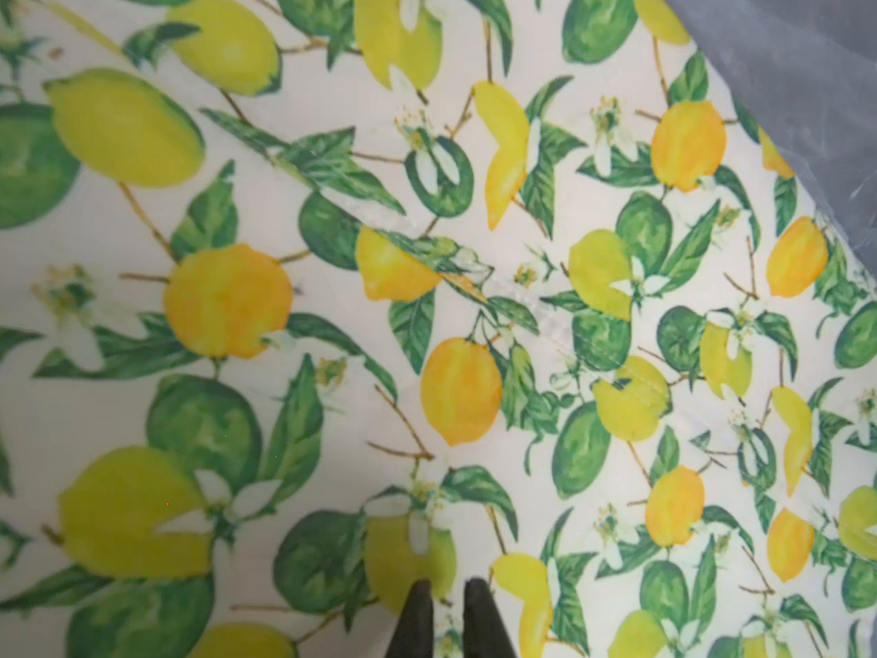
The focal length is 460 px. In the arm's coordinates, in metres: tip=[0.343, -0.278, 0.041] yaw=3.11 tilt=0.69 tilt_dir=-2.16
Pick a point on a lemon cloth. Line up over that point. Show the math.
Lemon cloth: pixel (332, 274)
Going straight down, the gripper lands at: (427, 589)
Error right in the picture ~ -0.022 m
Error up in the picture ~ 0.066 m
Picture right, in the arm's axes = (cos(yaw), sin(yaw)) = (cos(3.11), sin(3.11)) = (-1.000, 0.032)
Picture up, in the arm's axes = (-sin(yaw), cos(yaw)) = (-0.032, -1.000)
Move = error right * picture right + error up * picture up = -0.022 * (-1.000, 0.032) + 0.066 * (-0.032, -1.000) = (0.020, -0.067) m
Target = tip + move = (0.343, -0.278) + (0.020, -0.067) = (0.363, -0.345) m
Length of the move = sqrt(0.020**2 + (-0.067)**2) = 0.070 m
Lined up before the move (within 0.02 m)? 0.070 >= 0.02, so no
